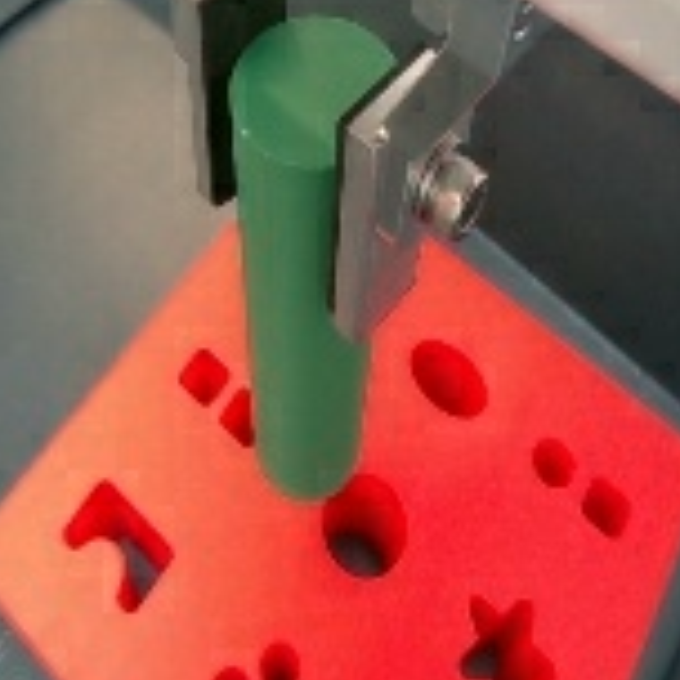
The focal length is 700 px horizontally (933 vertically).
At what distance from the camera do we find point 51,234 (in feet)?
1.307

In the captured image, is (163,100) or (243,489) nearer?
(243,489)

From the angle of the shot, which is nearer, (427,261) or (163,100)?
(427,261)

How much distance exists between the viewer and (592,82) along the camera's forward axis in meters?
0.340

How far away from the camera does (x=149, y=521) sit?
0.925ft

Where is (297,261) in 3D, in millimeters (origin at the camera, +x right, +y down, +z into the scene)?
(-9, -12, 138)

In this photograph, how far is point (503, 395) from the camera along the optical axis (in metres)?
0.326

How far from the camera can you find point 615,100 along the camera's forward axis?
1.108ft

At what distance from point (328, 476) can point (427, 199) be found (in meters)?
0.094

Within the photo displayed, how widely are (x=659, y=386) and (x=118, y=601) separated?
0.977 feet

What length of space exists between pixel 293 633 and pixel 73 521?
0.098 m

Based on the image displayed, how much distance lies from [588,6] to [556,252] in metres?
0.341

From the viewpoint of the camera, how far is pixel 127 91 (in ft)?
1.484

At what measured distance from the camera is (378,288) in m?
0.131

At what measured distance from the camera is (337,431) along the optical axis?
182mm

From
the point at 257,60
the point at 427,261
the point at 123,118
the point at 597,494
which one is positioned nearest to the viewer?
the point at 257,60

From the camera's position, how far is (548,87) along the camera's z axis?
0.356 m

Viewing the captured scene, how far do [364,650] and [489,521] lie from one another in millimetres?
69

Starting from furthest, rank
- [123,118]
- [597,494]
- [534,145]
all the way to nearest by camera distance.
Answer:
[123,118] > [534,145] > [597,494]

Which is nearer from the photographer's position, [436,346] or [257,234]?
[257,234]

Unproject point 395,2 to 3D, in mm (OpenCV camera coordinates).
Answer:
(31, -146, 411)

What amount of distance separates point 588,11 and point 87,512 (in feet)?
0.865

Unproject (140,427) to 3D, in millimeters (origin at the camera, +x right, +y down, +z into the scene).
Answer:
(-87, 29, 299)
